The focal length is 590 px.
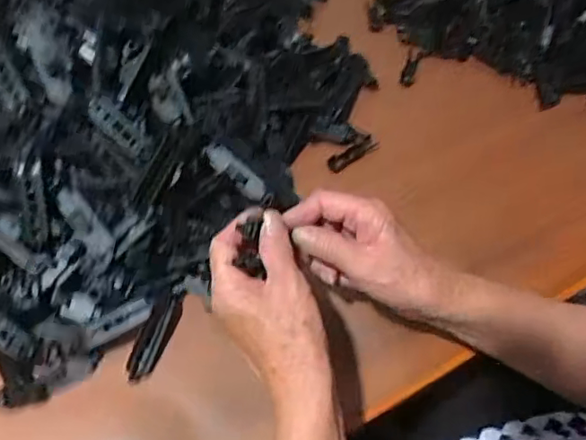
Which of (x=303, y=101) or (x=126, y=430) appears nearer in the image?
(x=126, y=430)

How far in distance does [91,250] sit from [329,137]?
253mm

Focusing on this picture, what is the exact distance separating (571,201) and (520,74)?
163mm

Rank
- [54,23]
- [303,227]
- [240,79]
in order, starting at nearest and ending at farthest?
[303,227] < [54,23] < [240,79]

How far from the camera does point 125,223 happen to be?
0.457 metres

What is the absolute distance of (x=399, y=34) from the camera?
0.676 metres

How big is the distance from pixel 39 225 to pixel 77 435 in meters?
0.158

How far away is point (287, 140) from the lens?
0.564 m

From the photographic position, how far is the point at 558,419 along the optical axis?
0.512 m

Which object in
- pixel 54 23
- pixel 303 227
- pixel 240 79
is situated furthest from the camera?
pixel 240 79

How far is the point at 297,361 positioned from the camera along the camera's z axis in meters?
0.355

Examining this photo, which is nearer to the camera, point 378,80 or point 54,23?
point 54,23

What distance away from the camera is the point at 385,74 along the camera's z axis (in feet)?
2.105

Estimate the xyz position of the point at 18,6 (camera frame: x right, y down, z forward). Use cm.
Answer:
(-20.9, -16.3, 45.6)

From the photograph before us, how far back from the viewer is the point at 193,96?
1.719 ft

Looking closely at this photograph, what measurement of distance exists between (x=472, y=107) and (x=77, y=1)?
40.1 cm

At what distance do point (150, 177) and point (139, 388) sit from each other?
6.46 inches

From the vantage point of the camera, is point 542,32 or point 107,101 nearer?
point 107,101

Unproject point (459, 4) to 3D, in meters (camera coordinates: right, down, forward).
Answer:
(0.196, -0.254, 0.683)

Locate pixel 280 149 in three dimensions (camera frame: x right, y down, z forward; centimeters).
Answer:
(-1.2, -6.6, 55.3)

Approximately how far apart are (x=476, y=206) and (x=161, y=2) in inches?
13.78

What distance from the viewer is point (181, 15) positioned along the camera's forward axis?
0.535m

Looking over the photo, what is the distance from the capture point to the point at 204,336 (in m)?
0.472
